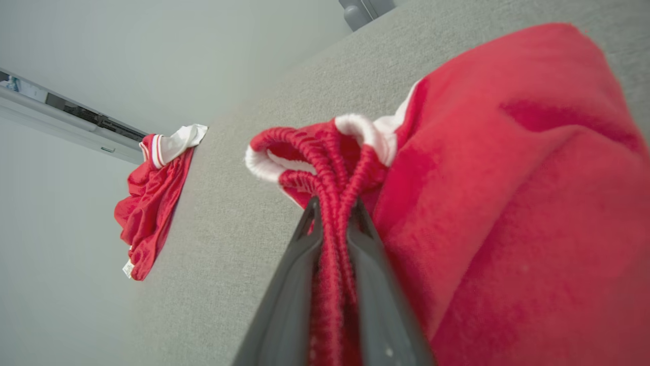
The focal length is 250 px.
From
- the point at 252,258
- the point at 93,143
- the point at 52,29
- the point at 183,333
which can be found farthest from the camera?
the point at 93,143

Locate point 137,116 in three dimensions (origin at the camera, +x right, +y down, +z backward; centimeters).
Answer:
(-70.5, -24.6, -93.0)

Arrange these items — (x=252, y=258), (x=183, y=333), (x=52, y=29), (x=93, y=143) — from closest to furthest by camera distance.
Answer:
(x=252, y=258) → (x=183, y=333) → (x=52, y=29) → (x=93, y=143)

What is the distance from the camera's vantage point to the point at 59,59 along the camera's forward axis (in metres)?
0.683

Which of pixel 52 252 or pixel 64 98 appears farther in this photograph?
pixel 64 98

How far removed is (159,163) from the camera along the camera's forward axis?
44.5 cm

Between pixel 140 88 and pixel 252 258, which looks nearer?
pixel 252 258

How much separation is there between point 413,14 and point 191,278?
39.5cm

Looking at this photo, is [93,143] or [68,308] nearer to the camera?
[68,308]

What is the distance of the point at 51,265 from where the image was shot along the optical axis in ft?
2.134

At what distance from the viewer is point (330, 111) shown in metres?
0.260

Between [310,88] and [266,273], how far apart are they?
0.218m

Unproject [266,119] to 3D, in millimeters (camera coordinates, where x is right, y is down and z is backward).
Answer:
(-78, -85, -341)

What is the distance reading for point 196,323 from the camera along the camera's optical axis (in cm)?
27.6

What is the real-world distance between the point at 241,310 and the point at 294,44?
2.102 ft

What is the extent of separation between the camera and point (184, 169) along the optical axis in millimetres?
461

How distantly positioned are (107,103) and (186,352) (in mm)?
971

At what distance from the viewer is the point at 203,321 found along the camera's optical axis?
268 mm

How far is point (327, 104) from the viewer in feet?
0.884

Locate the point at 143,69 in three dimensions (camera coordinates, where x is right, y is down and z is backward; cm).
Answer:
(-54.4, -33.7, -73.6)

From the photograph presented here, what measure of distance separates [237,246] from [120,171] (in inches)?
32.64

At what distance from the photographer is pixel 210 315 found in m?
0.263

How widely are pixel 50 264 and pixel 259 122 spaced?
0.794 meters
